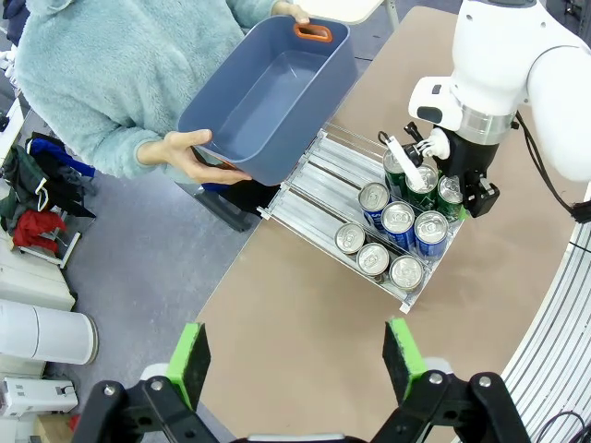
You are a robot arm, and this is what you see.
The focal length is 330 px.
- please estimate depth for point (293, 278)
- 26.8 in.
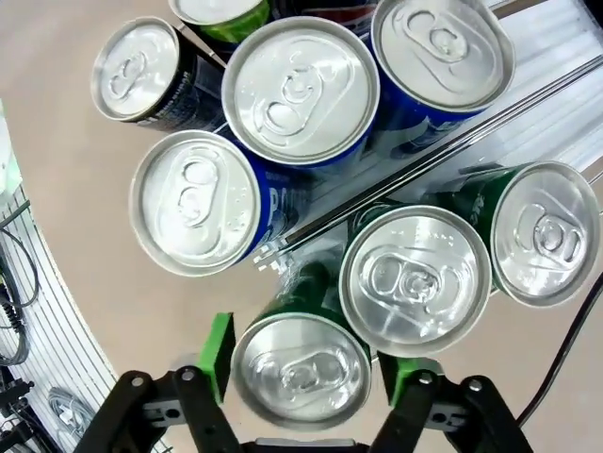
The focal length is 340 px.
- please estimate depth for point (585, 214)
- 3.7 in.
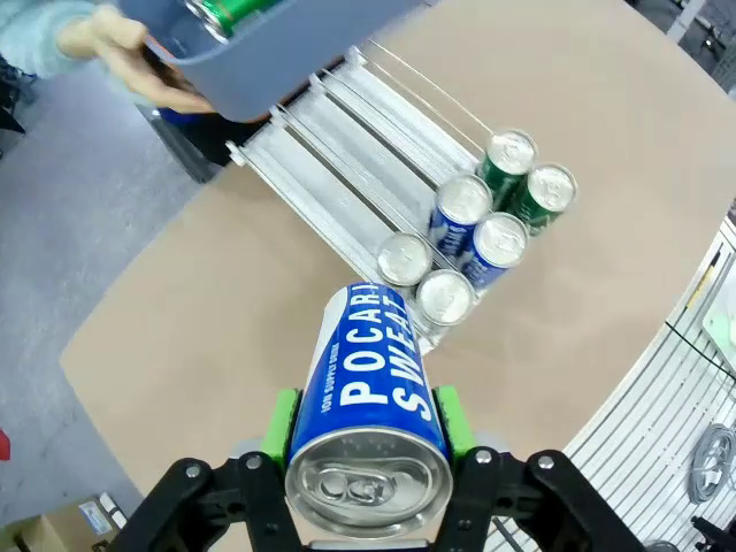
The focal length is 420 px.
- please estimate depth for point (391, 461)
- 4.2 in.
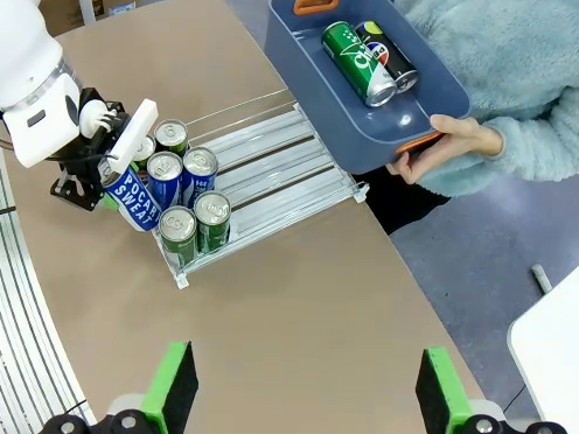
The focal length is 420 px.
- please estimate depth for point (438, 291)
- 68.1 in.
